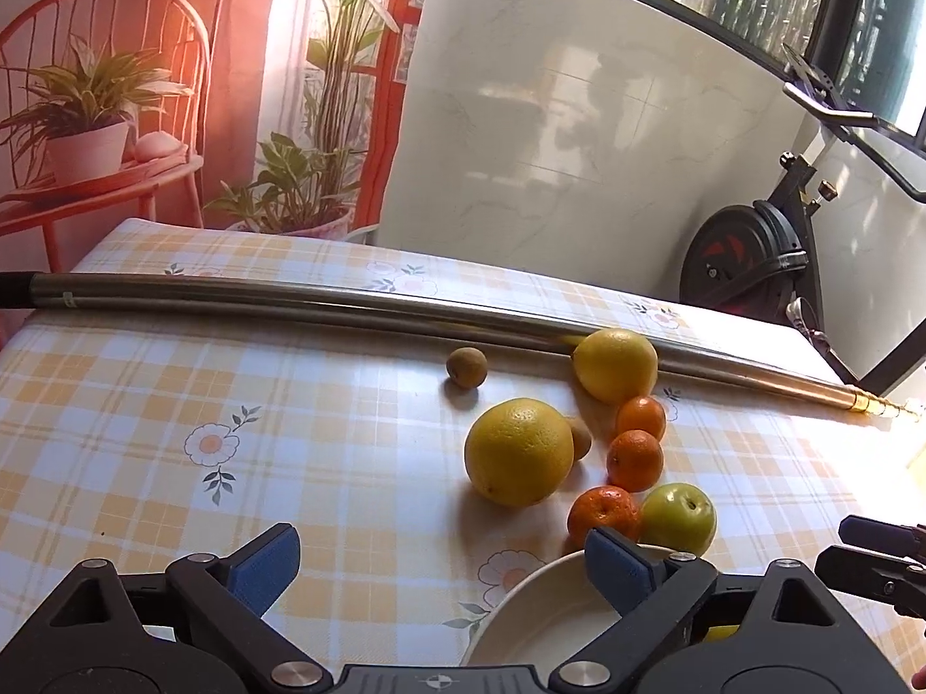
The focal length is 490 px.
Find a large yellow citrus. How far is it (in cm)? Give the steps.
Pixel: (520, 452)
Opposite edges: (482, 496), (554, 408)
Span in pixels = √((554 − 482)² + (496 − 408)²) = 114 px
Actual span ≈ 5.8 cm
Distance from the camera = focal length × actual span / span in pixels = 490 × 5.8 / 114 = 24.9 cm
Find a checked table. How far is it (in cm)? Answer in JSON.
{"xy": [123, 431], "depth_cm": 24.0}
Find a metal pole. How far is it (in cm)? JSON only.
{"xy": [254, 297], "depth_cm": 32.1}
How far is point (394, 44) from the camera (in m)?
0.832
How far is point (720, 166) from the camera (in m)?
1.247
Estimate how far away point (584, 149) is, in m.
1.248
